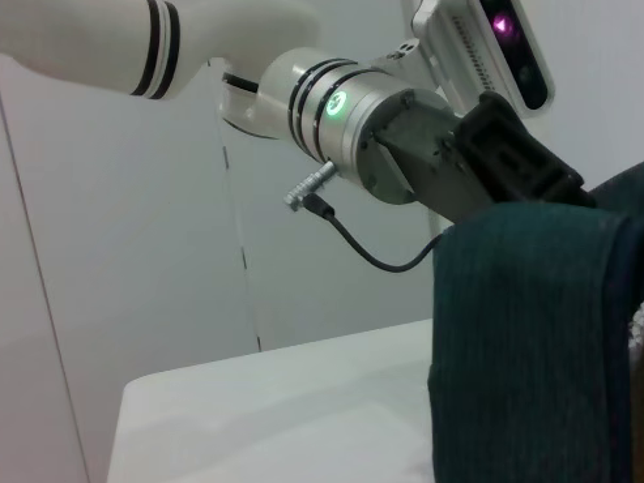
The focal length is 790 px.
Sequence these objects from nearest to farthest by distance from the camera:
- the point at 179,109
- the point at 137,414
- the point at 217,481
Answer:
the point at 217,481 → the point at 137,414 → the point at 179,109

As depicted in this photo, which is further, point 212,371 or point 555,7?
point 555,7

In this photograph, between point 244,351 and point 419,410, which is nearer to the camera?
point 419,410

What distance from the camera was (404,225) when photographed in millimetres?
1531

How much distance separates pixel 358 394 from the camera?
66.2 centimetres

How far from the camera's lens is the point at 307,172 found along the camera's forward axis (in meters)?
1.49

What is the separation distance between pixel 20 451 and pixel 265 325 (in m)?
0.54

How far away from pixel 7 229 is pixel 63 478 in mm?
507

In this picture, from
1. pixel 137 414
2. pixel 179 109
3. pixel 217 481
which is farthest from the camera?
pixel 179 109

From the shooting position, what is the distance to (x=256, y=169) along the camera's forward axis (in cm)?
148.1

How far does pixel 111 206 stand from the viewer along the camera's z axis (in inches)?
58.04

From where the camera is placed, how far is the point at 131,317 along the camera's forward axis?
152.2 centimetres

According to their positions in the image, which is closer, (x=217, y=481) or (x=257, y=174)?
(x=217, y=481)

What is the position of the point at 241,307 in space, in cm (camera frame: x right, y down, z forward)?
(-15.7, 12.8, 153.5)

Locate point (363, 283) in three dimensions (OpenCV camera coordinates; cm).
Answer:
(8.2, 8.4, 154.8)

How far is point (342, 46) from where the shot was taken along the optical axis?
144.7 cm

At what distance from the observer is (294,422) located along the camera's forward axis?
626 millimetres

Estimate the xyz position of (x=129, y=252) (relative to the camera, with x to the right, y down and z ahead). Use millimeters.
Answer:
(-359, 21, 1495)

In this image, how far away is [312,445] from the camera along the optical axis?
0.58m

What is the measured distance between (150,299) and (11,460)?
424mm

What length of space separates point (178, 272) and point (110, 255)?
0.417 feet

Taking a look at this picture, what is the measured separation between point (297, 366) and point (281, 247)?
0.77 metres

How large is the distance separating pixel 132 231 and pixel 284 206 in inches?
11.19
